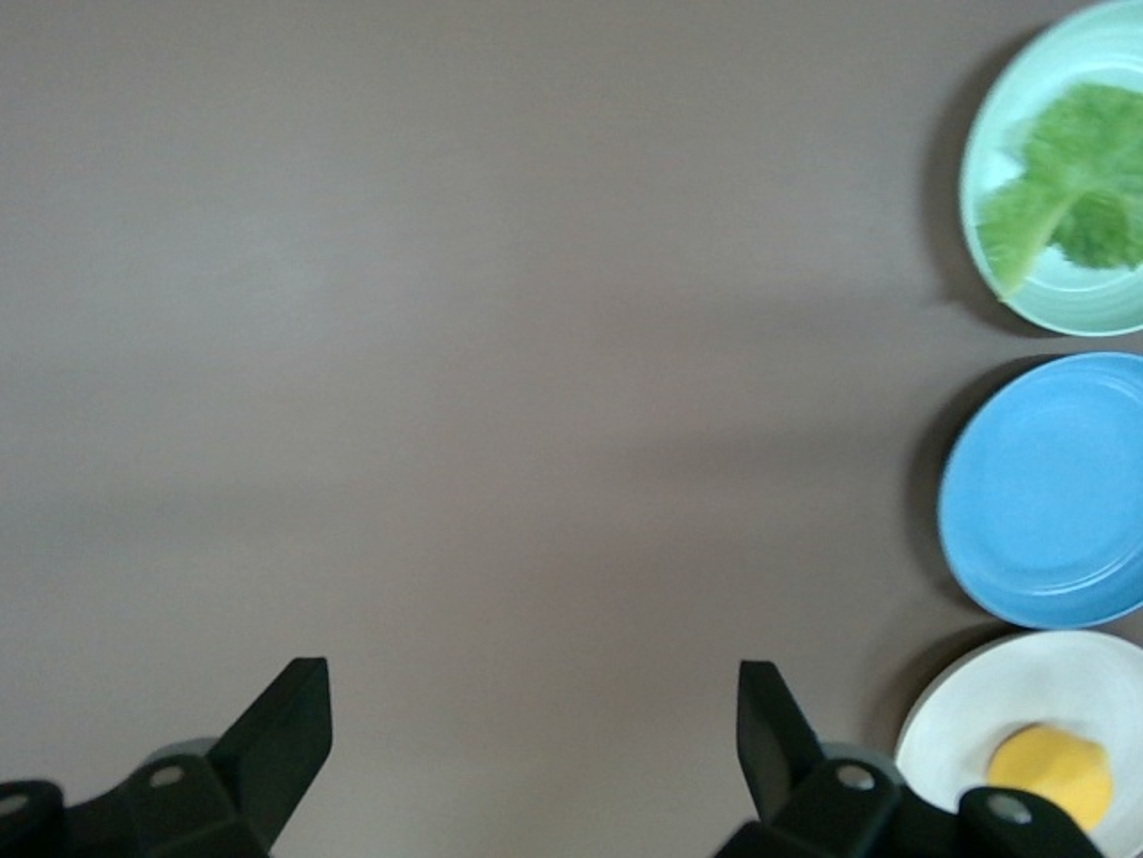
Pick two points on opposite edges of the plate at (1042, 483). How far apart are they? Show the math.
Physical size ≈ 18.8 cm
Edge pixels: (1040, 367), (1040, 628)
Size in the image = 628 - 367 = 261 px
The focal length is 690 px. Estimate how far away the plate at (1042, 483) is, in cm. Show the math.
Depth = focal length × physical size / size in the image = 690 × 18.8 / 261 = 49.7 cm
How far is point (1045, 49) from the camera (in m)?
0.41
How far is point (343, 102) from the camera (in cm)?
42.5
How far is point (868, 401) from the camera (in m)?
0.47
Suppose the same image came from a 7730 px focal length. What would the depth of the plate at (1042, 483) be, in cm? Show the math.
Depth = focal length × physical size / size in the image = 7730 × 18.8 / 261 = 556.8 cm
